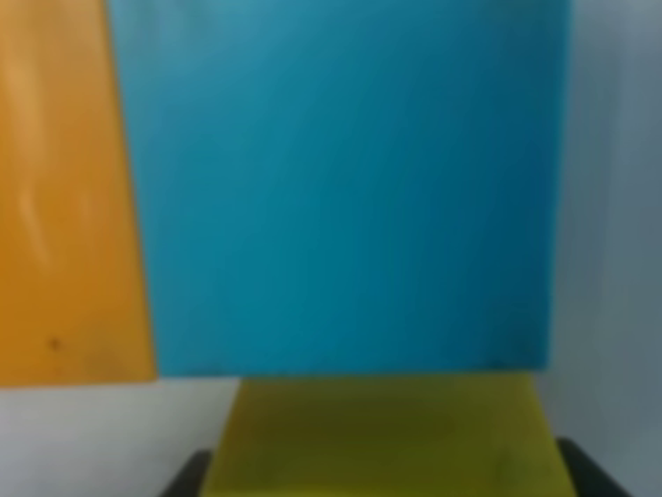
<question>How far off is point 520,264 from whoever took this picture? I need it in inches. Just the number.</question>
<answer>3.3</answer>
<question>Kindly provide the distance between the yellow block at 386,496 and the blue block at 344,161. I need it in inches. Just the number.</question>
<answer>1.6</answer>
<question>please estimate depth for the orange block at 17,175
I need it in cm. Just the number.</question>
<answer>8.4</answer>
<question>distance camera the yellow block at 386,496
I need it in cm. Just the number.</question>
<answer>9.6</answer>
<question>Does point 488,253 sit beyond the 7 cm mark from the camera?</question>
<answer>Yes</answer>
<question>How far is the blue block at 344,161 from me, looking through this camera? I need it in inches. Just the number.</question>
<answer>3.2</answer>
